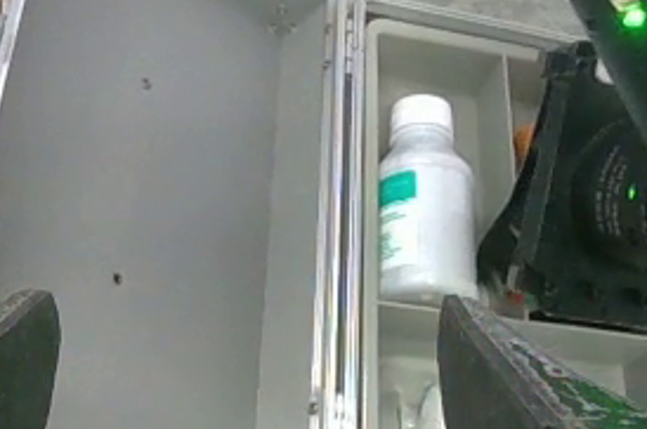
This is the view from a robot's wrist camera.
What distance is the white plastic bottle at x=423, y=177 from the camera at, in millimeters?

Close to 396 millimeters.

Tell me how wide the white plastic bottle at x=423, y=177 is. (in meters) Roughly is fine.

It's about 0.04 meters across.

